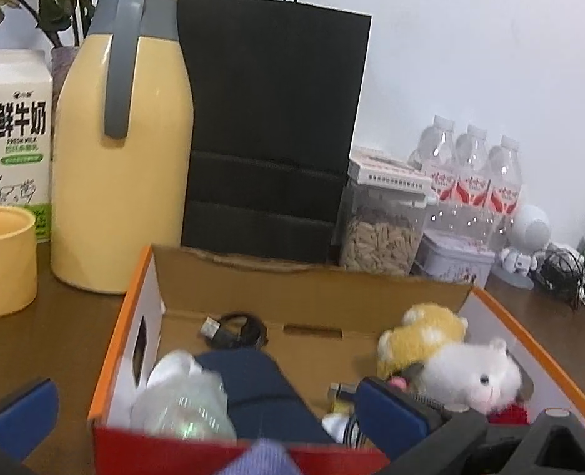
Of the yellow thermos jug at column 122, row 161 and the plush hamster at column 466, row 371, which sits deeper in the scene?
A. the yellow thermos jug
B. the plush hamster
A.
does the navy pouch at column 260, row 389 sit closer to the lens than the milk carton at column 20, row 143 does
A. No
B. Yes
B.
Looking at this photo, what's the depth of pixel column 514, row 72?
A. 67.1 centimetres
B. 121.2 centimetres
A.
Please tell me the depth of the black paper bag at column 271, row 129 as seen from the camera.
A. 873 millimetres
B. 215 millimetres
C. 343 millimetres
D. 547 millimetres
D.
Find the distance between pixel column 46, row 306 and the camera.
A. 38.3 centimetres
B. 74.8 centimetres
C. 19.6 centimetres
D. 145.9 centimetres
A.
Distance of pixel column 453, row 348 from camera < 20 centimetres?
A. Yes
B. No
B.
